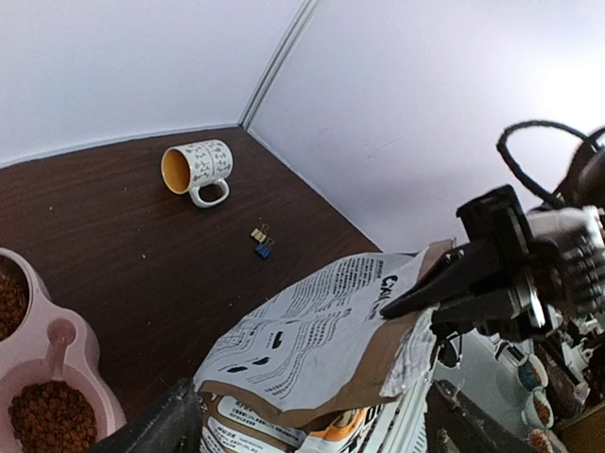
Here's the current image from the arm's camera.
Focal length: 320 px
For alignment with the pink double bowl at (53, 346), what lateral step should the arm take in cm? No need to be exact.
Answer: left 27 centimeters
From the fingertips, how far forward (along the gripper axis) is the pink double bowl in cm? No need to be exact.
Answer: 11 centimeters
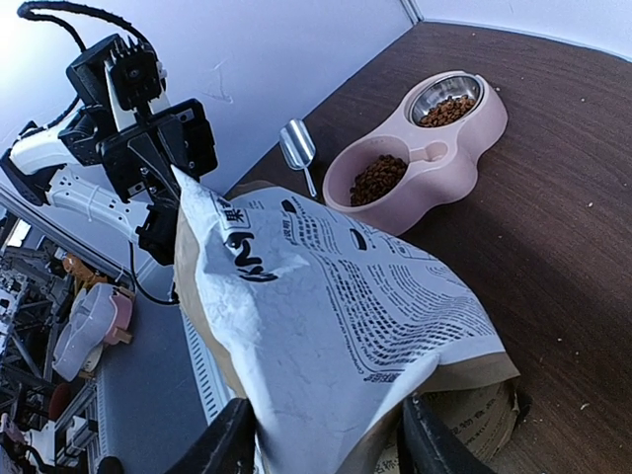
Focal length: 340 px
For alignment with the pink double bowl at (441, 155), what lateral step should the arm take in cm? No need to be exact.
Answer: right 15 centimeters
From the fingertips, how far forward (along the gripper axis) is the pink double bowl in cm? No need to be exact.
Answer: 34 centimeters
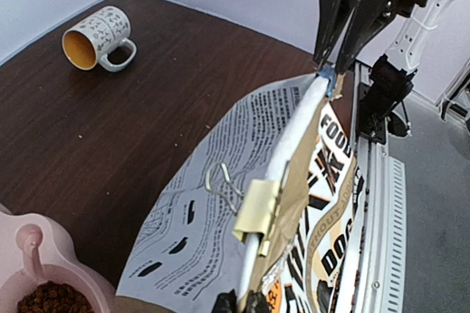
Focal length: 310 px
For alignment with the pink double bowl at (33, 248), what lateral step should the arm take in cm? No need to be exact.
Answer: left 22 centimeters
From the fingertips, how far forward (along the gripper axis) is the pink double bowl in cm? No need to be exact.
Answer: 13 centimeters
